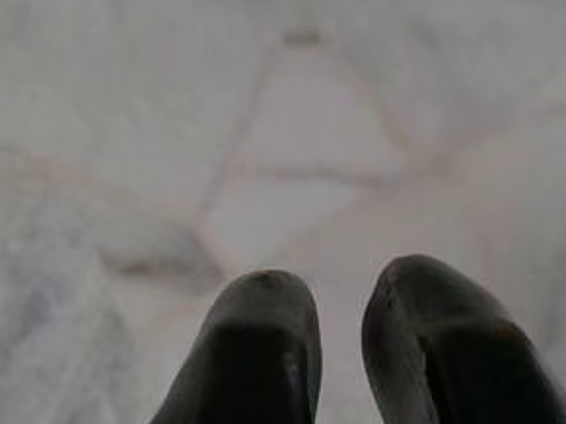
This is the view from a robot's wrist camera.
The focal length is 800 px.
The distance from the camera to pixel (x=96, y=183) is 0.76 meters.
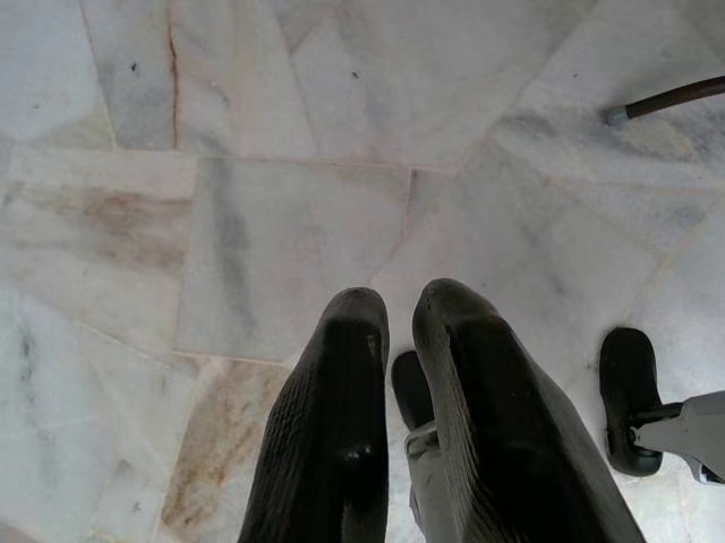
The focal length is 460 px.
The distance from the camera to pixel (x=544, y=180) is 0.70 meters.
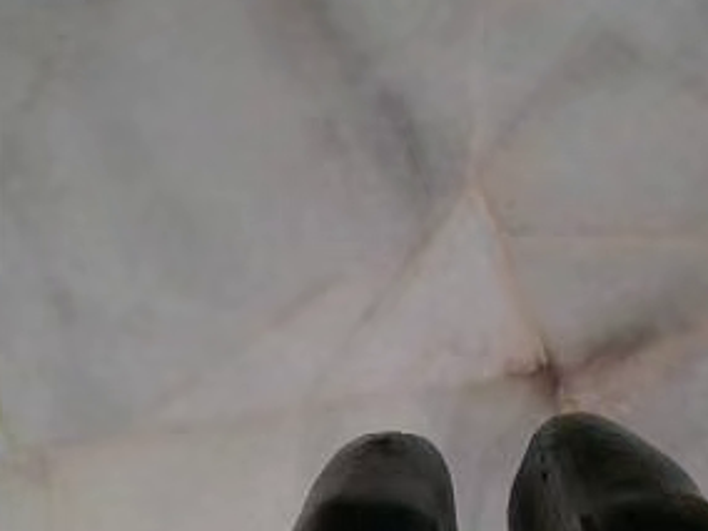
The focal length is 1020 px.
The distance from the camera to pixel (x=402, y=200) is 0.74 meters.
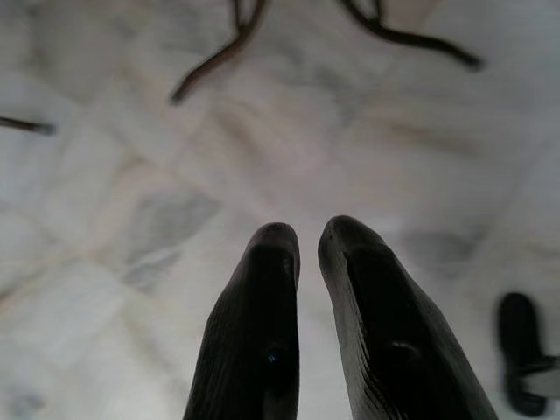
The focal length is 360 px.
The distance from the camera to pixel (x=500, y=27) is 0.84 meters.
